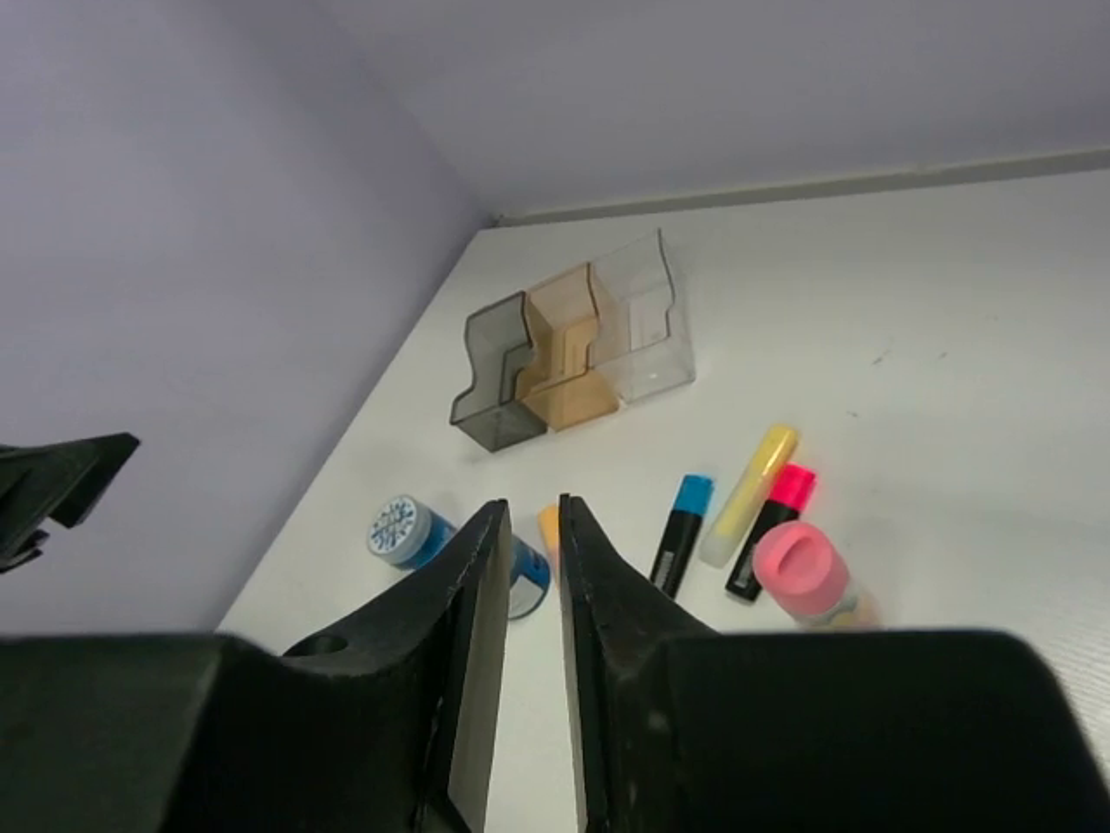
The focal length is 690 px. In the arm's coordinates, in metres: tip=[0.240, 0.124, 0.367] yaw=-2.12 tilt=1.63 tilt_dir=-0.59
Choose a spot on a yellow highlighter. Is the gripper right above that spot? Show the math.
Yellow highlighter: pixel (725, 533)
Where the gripper would land: below the image
Error right in the image ~ -0.050 m
Error up in the image ~ 0.202 m
Image right, in the arm's axes = (cos(yaw), sin(yaw)) = (cos(-2.12), sin(-2.12)) = (-0.522, -0.853)
Image up, in the arm's axes = (-sin(yaw), cos(yaw)) = (0.853, -0.522)
Move = error right * image right + error up * image up = -0.050 * (-0.522, -0.853) + 0.202 * (0.853, -0.522) = (0.198, -0.063) m
Goal = tip + move = (0.240, 0.124) + (0.198, -0.063) = (0.438, 0.061) m
Distance to move = sqrt(0.198**2 + (-0.063)**2) = 0.208 m
Lined up (within 0.02 m)? 0.208 >= 0.02, so no
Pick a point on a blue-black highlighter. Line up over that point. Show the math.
Blue-black highlighter: pixel (691, 504)
Where the gripper would land: below the image
Error right in the image ~ -0.071 m
Error up in the image ~ 0.235 m
Image right, in the arm's axes = (cos(yaw), sin(yaw)) = (cos(-2.12), sin(-2.12)) = (-0.522, -0.853)
Image up, in the arm's axes = (-sin(yaw), cos(yaw)) = (0.853, -0.522)
Move = error right * image right + error up * image up = -0.071 * (-0.522, -0.853) + 0.235 * (0.853, -0.522) = (0.238, -0.062) m
Goal = tip + move = (0.240, 0.124) + (0.238, -0.062) = (0.478, 0.062) m
Distance to move = sqrt(0.238**2 + (-0.062)**2) = 0.246 m
Already lined up (within 0.02 m)? 0.246 >= 0.02, so no
